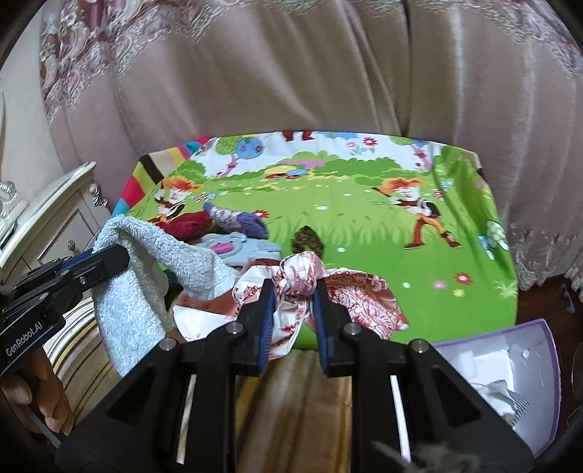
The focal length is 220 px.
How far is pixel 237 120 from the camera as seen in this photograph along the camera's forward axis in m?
0.667

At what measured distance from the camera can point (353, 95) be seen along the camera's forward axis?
1.809 ft

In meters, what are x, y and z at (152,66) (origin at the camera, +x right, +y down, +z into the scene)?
(-0.448, -0.503, 0.461)

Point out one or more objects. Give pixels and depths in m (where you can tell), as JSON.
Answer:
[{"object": "red-printed white cloth", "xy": [302, 273], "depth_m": 0.108}, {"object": "white nightstand", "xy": [54, 203]}, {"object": "towel", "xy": [145, 269]}, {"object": "open box", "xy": [510, 364]}]

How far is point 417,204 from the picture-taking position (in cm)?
43.2

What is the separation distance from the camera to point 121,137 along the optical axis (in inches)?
22.88

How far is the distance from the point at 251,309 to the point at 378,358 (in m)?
0.057

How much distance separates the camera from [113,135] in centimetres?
55.8

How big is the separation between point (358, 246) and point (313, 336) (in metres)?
0.171

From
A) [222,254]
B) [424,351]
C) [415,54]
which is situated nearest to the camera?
[424,351]

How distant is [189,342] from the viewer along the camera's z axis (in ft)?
0.236

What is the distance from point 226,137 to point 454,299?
2.605ft

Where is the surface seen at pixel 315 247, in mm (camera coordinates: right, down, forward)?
(32, 33, 346)

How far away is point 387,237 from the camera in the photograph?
0.367 metres

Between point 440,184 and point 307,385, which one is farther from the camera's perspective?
point 440,184

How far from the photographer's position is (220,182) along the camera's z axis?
0.606 m

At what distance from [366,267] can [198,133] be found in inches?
28.70

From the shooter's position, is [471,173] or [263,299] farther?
[471,173]
